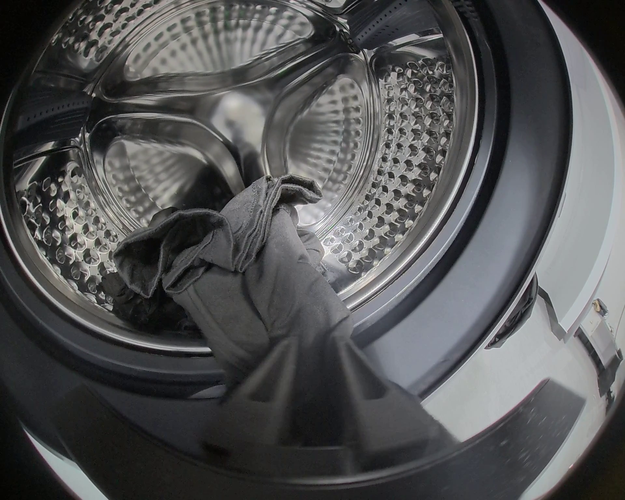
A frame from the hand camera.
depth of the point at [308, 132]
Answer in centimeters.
23.1 cm
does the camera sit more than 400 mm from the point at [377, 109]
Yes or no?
no
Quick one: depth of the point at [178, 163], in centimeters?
18.5 cm
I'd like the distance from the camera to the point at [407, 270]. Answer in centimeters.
11.9 cm
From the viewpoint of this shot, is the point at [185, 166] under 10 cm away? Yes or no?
no
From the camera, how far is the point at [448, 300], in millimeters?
89 mm
